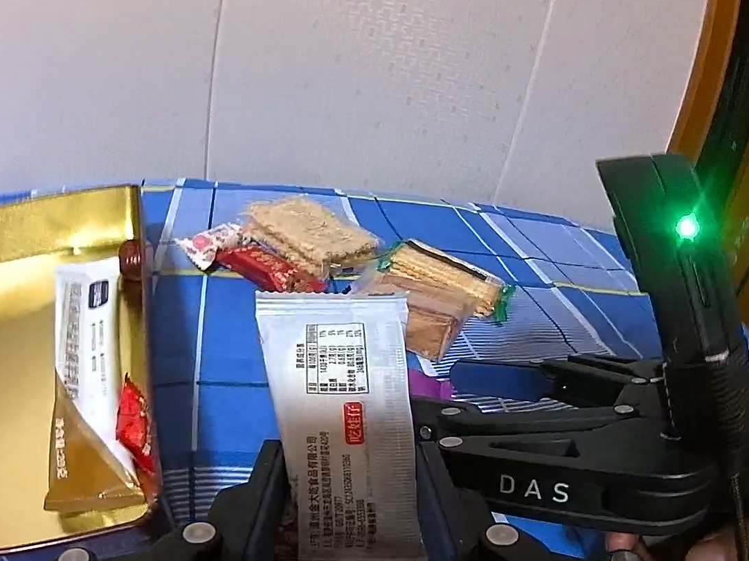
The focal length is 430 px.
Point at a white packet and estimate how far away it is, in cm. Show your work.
Location: (334, 351)
Endpoints: (281, 436), (411, 427)
Span in pixels = sqrt((411 - 281)**2 + (436 - 427)**2) = 130 px
Physical span ~ 3.7 cm
Distance = focal length * physical span / span in pixels = 430 * 3.7 / 130 = 12.2 cm
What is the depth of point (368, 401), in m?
0.121
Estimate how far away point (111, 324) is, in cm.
20.8
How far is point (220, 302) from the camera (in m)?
0.268
